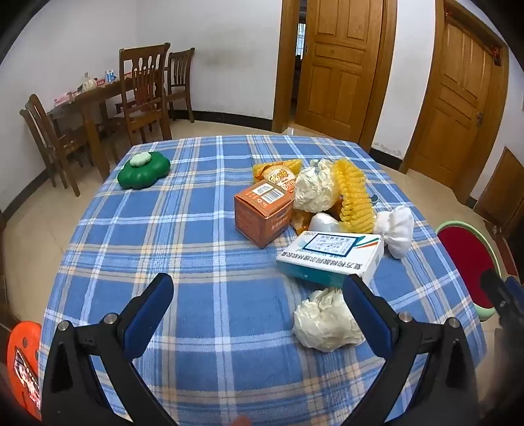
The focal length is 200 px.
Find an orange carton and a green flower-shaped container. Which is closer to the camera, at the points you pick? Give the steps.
Orange carton: at (262, 207), depth ≈ 18.4 cm
Green flower-shaped container: at (142, 176), depth ≈ 26.7 cm
Depths: 18.4 < 26.7
Closer: orange carton
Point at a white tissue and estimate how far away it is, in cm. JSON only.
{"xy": [324, 326], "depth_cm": 12.2}
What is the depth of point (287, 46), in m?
1.266
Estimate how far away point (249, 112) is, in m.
1.874
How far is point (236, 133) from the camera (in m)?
1.855
